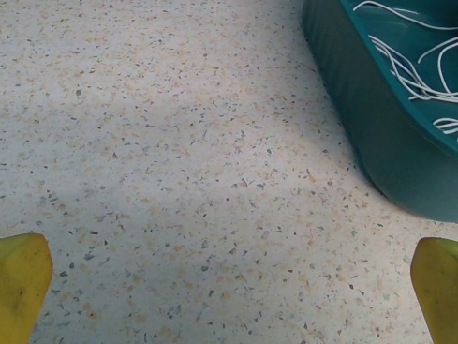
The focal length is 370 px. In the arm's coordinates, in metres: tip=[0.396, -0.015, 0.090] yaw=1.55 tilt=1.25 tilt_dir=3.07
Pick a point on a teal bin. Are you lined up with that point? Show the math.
Teal bin: at (444, 179)
Spot straight below the gripper: (203, 339)
Offset right in the picture ≈ 0.104 m
Offset up in the picture ≈ 0.058 m
Picture right, in the arm's axes = (cos(yaw), sin(yaw)) = (cos(1.55), sin(1.55)) = (0.021, 1.000)
Picture up, in the arm's axes = (-sin(yaw), cos(yaw)) = (-1.000, 0.021)
Move = offset right · picture right + offset up · picture up = 0.104 · (0.021, 1.000) + 0.058 · (-1.000, 0.021) = (-0.056, 0.105) m
New position = tip + move = (0.396, -0.015) + (-0.056, 0.105) = (0.340, 0.090) m
Length of the move = √((-0.056)² + 0.105²) = 0.119 m
Lined up (within 0.02 m)? 0.119 ≥ 0.02, so no
